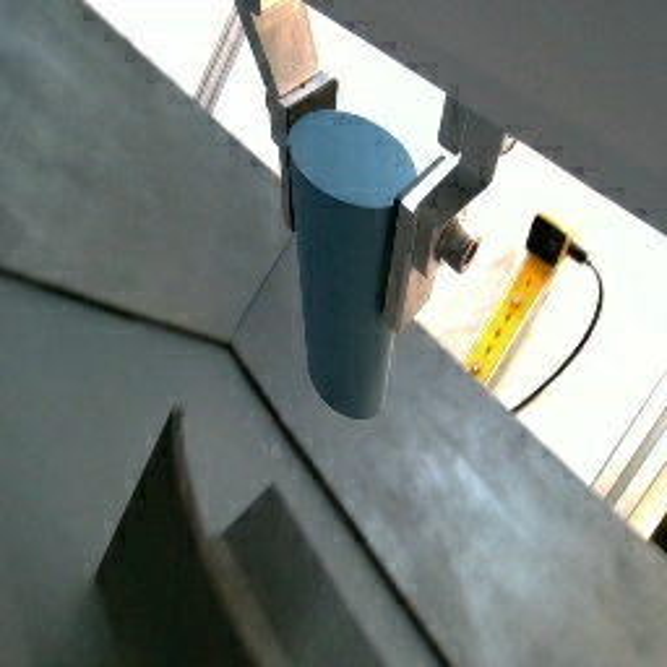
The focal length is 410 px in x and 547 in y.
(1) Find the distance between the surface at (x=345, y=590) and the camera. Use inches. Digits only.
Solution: 12.1
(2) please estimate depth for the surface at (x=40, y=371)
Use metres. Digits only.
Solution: 0.261
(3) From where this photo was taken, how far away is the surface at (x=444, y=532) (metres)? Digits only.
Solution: 0.364
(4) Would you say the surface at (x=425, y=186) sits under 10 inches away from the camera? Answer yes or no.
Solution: Yes
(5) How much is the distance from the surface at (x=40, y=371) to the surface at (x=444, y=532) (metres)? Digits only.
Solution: 0.329
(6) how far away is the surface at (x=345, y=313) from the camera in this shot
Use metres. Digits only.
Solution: 0.140
